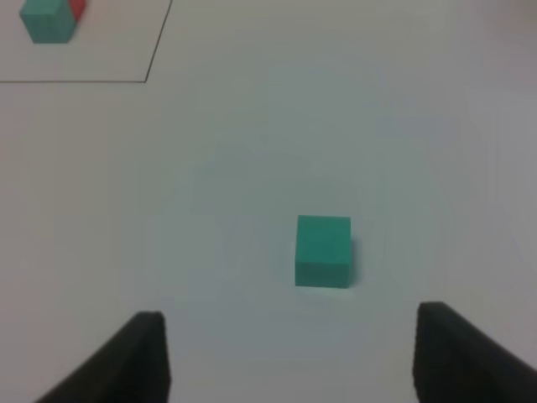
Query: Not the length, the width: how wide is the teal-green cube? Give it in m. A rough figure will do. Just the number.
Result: 0.04
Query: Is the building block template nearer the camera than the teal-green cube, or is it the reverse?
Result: teal-green cube
